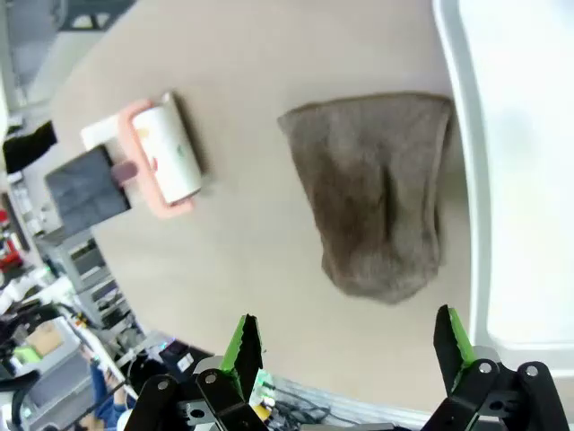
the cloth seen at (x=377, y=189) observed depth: 0.253 meters
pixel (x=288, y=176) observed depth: 0.314 meters
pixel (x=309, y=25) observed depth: 0.232 meters
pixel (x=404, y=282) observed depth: 0.280 meters
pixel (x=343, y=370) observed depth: 0.400 meters
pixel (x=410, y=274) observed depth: 0.271 meters
